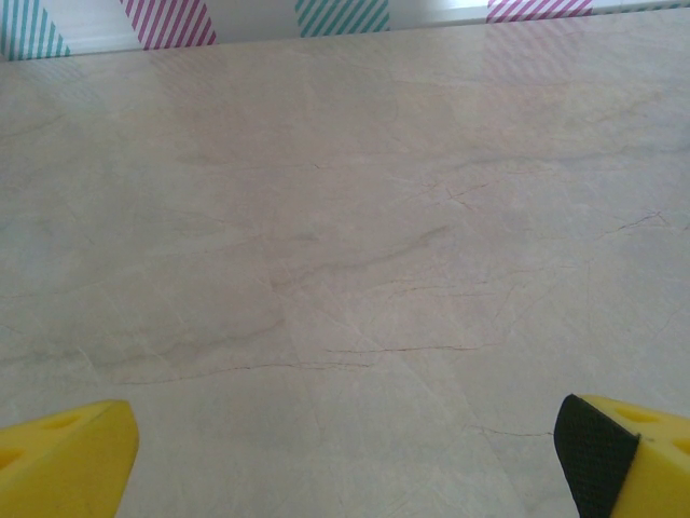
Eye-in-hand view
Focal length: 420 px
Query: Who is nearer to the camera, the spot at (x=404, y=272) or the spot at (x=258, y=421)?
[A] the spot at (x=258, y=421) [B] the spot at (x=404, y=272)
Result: A
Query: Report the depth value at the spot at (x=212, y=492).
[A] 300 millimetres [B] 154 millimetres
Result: B
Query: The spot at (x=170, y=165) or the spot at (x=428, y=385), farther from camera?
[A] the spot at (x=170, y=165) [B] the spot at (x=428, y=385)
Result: A
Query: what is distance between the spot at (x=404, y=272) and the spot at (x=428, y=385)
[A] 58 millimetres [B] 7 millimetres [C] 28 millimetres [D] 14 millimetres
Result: A
